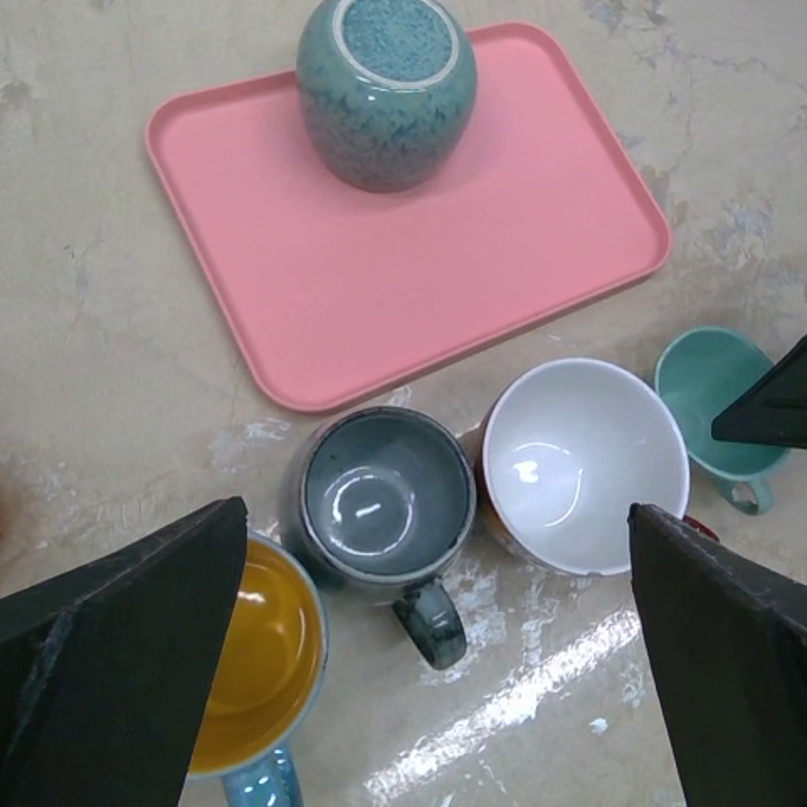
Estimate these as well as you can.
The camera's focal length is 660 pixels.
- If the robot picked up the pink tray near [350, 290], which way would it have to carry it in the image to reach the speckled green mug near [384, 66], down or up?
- Up.
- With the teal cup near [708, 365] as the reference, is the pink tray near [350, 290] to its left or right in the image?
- Left.
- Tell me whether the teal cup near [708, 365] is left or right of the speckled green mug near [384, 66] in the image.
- Right.
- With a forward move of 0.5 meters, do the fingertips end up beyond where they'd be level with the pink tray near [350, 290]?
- Yes.
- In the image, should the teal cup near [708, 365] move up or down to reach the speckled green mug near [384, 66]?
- Up.
